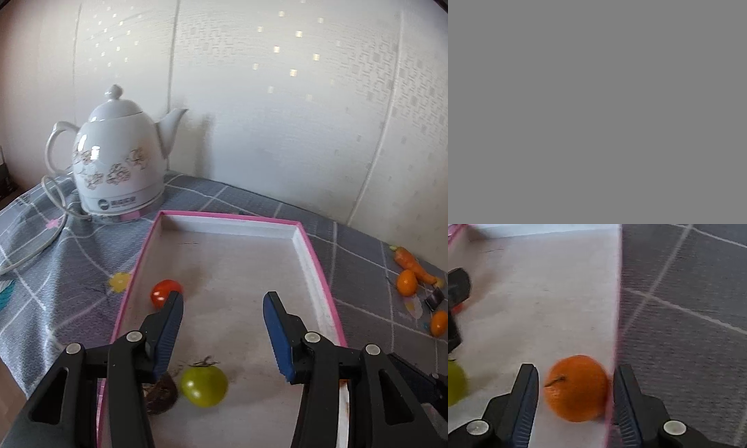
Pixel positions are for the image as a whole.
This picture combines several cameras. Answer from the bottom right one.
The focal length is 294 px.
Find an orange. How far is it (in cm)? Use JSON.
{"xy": [577, 388], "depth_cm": 15.3}
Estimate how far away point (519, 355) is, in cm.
21.7
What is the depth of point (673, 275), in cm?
24.7
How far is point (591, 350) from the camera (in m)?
0.209
